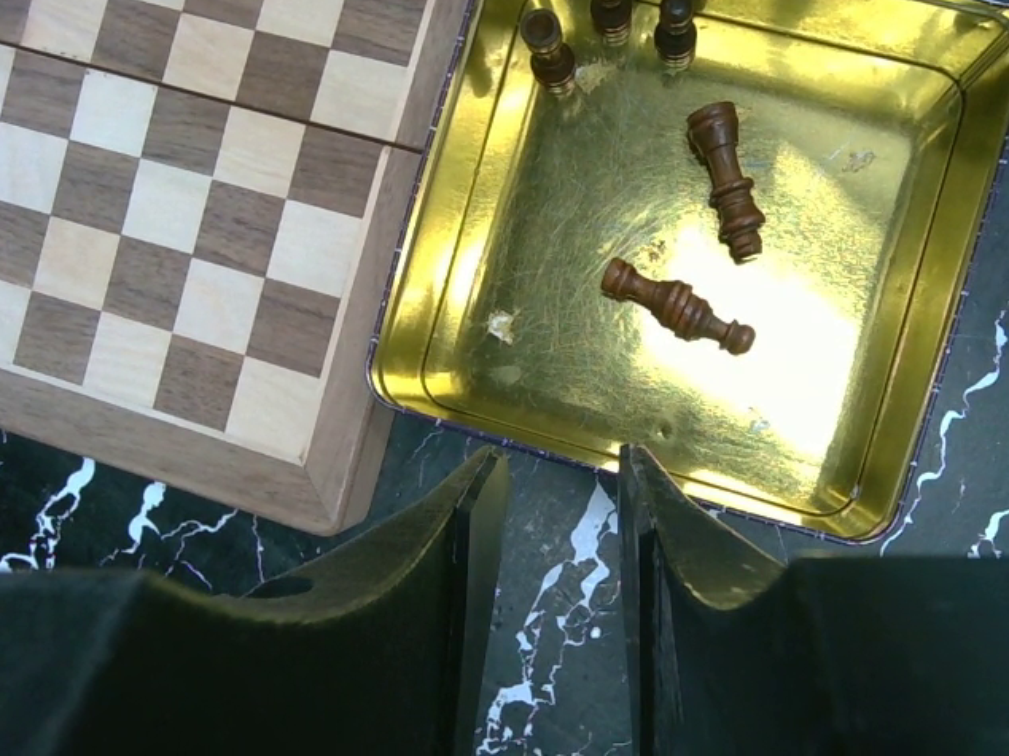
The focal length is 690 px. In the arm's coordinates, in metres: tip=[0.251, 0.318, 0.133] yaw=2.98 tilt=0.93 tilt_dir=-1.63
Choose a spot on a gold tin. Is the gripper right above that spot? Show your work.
Gold tin: pixel (586, 392)
Going straight down, the gripper lands at: (599, 446)
Offset right in the image ≈ -0.008 m
Offset up in the image ≈ 0.019 m
Image right, in the arm's axes = (cos(yaw), sin(yaw)) = (cos(2.98), sin(2.98)) = (-0.987, 0.161)
Image up, in the arm's axes = (-sin(yaw), cos(yaw)) = (-0.161, -0.987)
Move = offset right * image right + offset up * image up = -0.008 * (-0.987, 0.161) + 0.019 * (-0.161, -0.987) = (0.005, -0.020) m
New position = tip + move = (0.251, 0.318) + (0.005, -0.020) = (0.256, 0.298) m
Length of the move = sqrt(0.005^2 + (-0.020)^2) = 0.021 m
Lined up (within 0.02 m)? 0.021 >= 0.02, so no
